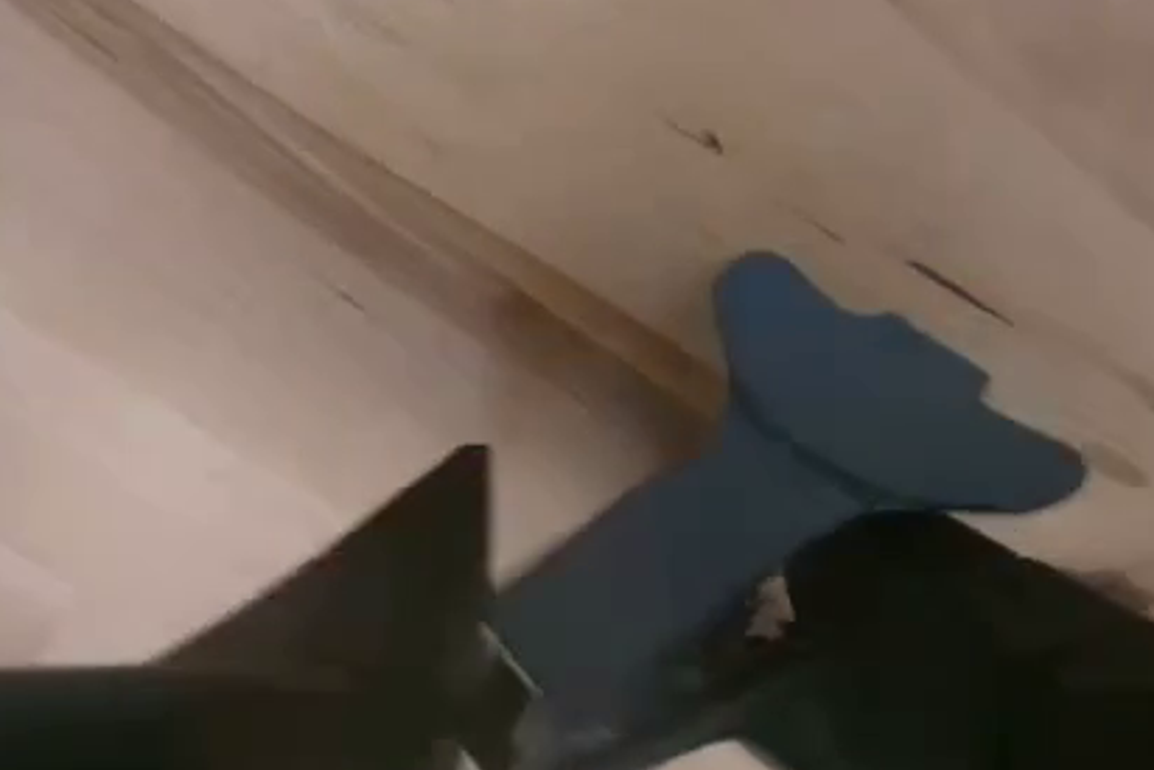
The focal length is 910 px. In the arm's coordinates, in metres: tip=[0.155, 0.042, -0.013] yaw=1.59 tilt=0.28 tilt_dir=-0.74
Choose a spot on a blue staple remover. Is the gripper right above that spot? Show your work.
Blue staple remover: pixel (861, 415)
Where the gripper would land: (644, 478)
Error right in the image ≈ 0.021 m
Error up in the image ≈ 0.019 m
Image right, in the arm's axes = (cos(yaw), sin(yaw)) = (cos(1.59), sin(1.59)) = (-0.019, 1.000)
Image up, in the arm's axes = (-sin(yaw), cos(yaw)) = (-1.000, -0.019)
Move = error right × image right + error up × image up = 0.021 × (-0.019, 1.000) + 0.019 × (-1.000, -0.019) = (-0.019, 0.021) m
New position = tip + move = (0.155, 0.042) + (-0.019, 0.021) = (0.136, 0.063) m
Distance to move = √((-0.019)² + 0.021²) = 0.028 m
Lined up (within 0.02 m)? 0.028 ≥ 0.02, so no
